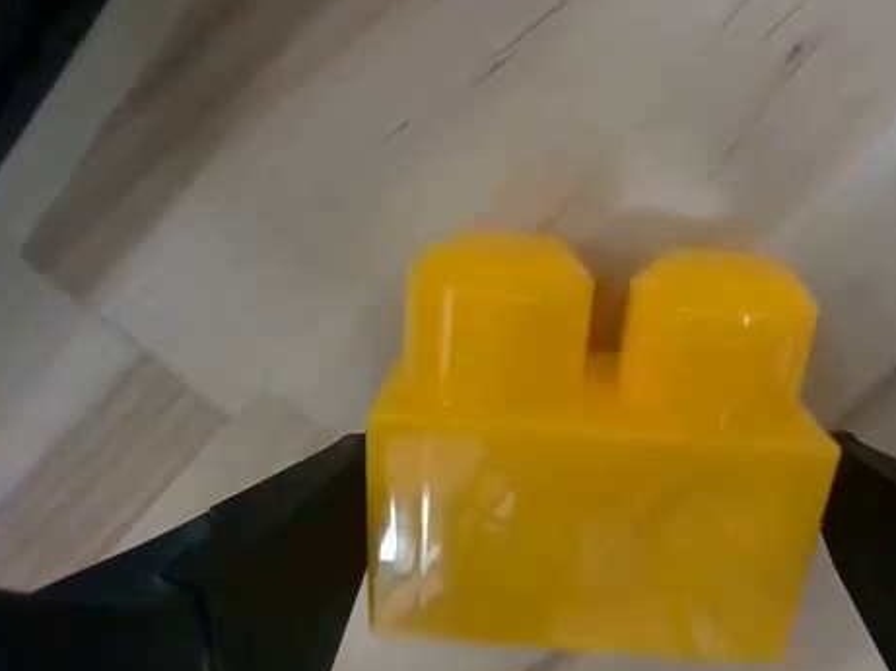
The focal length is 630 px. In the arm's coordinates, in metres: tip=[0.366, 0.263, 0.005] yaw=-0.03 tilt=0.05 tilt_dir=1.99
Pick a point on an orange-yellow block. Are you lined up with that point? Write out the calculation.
Orange-yellow block: pixel (599, 483)
Where the gripper would land: (600, 460)
Offset right in the picture ≈ -0.001 m
Offset up in the picture ≈ 0.009 m, ignoring height (the point only appears below the landing spot because of the viewpoint)
Picture right, in the arm's axes = (cos(yaw), sin(yaw)) = (cos(-0.03), sin(-0.03)) = (1.000, -0.030)
Picture up, in the arm's axes = (-sin(yaw), cos(yaw)) = (0.030, 1.000)
Move = offset right × picture right + offset up × picture up = -0.001 × (1.000, -0.030) + 0.009 × (0.030, 1.000) = (-0.001, 0.009) m
New position = tip + move = (0.366, 0.263) + (-0.001, 0.009) = (0.365, 0.272) m
Length of the move = √((-0.001)² + 0.009²) = 0.009 m
Lined up (within 0.02 m)? 0.009 < 0.02, so yes
